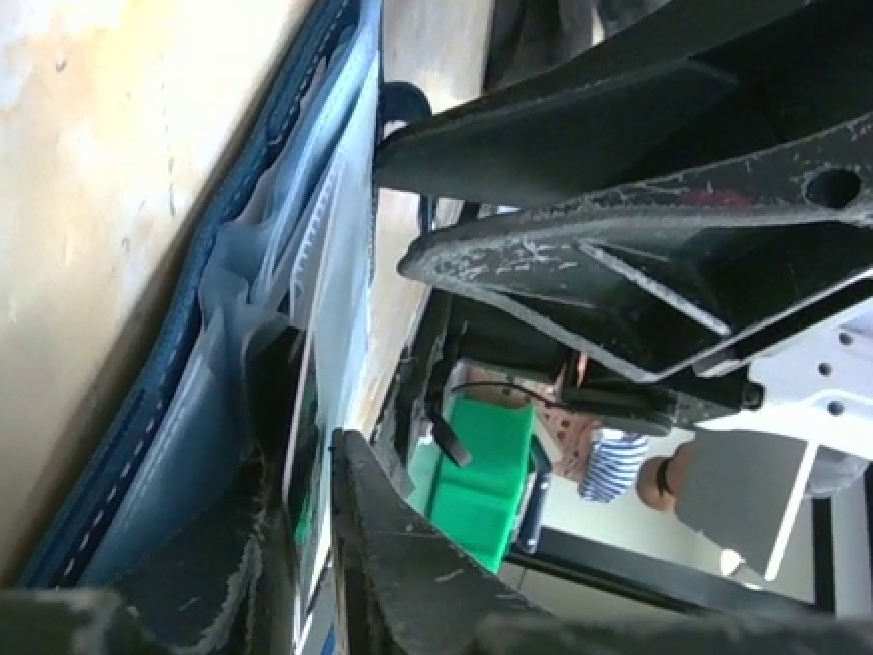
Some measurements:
required lateral move for the navy cover at pixel x=187, y=395: Left.
